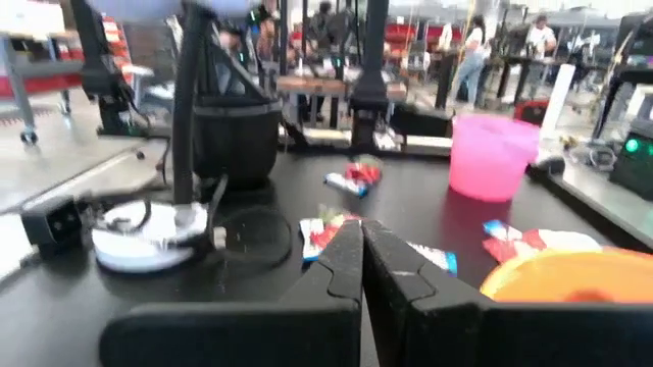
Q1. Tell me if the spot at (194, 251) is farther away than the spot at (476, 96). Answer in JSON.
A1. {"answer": false}

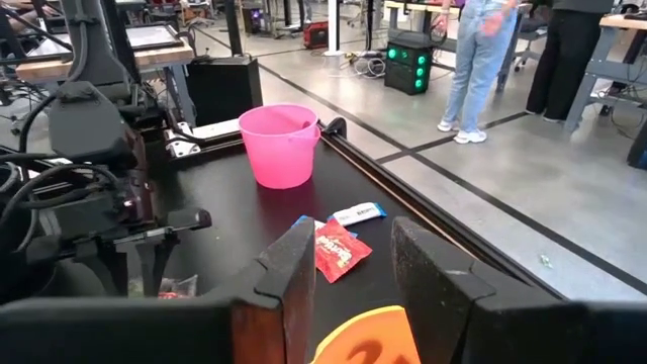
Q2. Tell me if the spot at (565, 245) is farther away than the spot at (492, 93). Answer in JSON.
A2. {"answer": false}

